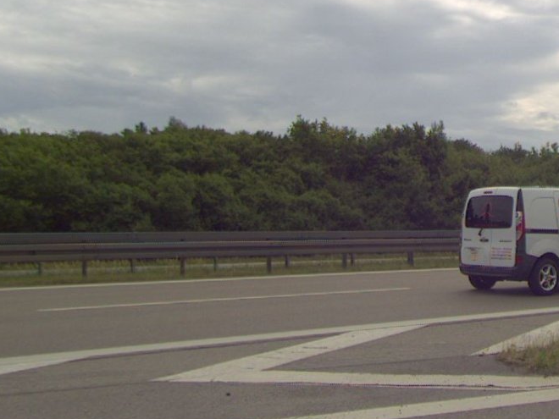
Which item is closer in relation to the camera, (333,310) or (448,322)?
(448,322)

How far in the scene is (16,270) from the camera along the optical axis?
19.2m

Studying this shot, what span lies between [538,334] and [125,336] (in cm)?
426

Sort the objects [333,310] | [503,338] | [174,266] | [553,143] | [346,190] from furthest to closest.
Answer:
1. [553,143]
2. [346,190]
3. [174,266]
4. [333,310]
5. [503,338]

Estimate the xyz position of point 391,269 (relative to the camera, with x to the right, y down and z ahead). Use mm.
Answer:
(1753, 906, 12919)

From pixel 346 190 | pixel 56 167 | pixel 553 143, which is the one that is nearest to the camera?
pixel 56 167

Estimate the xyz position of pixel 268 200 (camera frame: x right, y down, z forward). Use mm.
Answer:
(-367, -408, 39728)

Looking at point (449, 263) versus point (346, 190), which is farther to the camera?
point (346, 190)

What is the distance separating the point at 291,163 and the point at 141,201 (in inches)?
343

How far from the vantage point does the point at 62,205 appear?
36.2m

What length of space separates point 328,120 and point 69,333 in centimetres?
3933

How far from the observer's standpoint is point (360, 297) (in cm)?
1227

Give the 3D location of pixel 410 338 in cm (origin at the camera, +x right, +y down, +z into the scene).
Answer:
(137, 130, 862)

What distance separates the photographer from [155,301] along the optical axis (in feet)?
39.2

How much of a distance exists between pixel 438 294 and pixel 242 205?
26.4 m

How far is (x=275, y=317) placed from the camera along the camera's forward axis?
10.3 meters

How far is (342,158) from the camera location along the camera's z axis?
4728cm

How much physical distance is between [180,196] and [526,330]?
94.0 ft

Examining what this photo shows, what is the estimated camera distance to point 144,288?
14265 millimetres

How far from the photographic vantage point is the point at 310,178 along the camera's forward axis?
43645 mm

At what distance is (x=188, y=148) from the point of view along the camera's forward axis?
4194 centimetres

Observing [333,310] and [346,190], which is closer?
[333,310]

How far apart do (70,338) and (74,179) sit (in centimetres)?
2746
